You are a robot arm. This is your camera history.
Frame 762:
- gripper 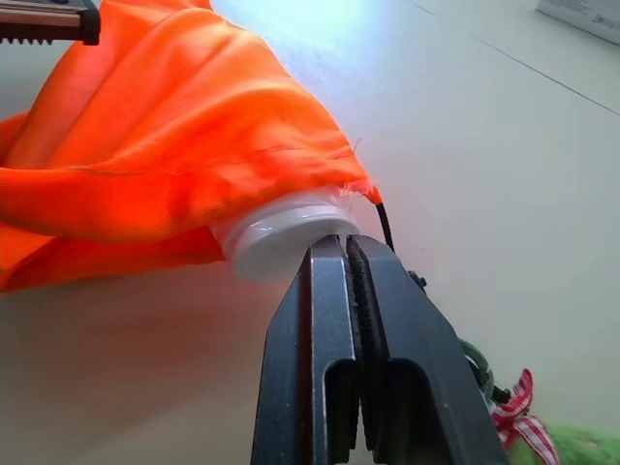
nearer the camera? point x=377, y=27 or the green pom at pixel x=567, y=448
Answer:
The green pom at pixel x=567, y=448.
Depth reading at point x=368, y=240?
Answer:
Approx. 3.7 inches.
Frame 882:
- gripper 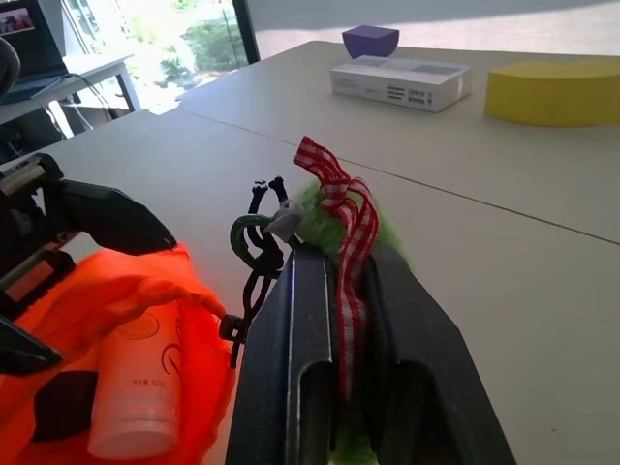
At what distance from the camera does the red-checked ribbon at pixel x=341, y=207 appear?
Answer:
Approx. 3.1 inches.
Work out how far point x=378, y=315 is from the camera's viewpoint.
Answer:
Approx. 2.4 inches.
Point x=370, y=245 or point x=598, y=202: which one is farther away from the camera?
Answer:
Point x=598, y=202.
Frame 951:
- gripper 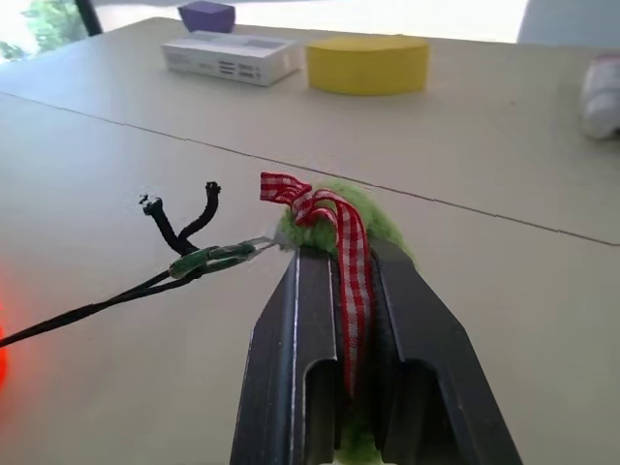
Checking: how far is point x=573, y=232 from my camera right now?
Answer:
Approx. 9.5 inches.
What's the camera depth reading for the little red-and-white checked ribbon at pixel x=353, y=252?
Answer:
Approx. 3.0 inches.
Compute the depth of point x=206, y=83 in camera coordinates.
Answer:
Approx. 20.4 inches.
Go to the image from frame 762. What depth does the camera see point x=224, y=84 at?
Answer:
Approx. 5.0 inches.
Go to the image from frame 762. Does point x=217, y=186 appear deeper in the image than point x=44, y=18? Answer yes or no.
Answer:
No.
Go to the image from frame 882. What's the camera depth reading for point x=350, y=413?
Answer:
Approx. 2.5 inches.
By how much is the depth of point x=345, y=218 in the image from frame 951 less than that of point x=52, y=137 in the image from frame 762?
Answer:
2.6 inches.
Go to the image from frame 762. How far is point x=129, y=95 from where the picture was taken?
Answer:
Approx. 5.5 inches.
